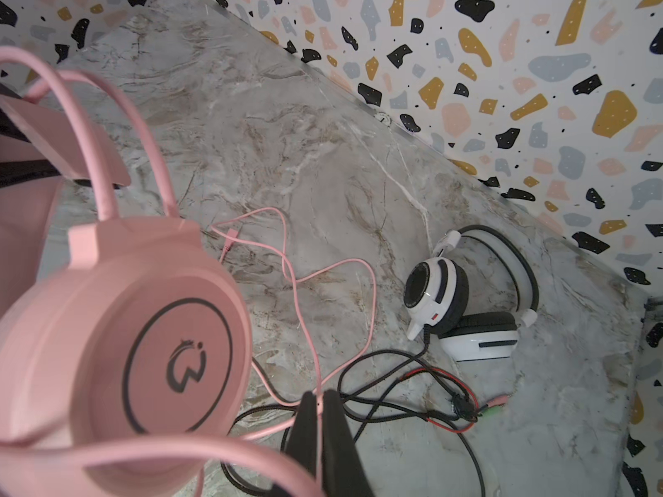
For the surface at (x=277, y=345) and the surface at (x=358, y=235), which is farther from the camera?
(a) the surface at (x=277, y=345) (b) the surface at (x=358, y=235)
b
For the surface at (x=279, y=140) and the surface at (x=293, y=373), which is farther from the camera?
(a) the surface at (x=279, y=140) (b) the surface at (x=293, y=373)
a
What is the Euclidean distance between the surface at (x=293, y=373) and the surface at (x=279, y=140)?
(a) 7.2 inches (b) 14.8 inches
b
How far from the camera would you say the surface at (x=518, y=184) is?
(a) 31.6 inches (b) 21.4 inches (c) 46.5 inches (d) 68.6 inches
b
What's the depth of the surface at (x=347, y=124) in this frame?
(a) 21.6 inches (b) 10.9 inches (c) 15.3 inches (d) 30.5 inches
a
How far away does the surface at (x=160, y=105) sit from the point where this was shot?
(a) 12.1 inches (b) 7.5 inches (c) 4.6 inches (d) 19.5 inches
d
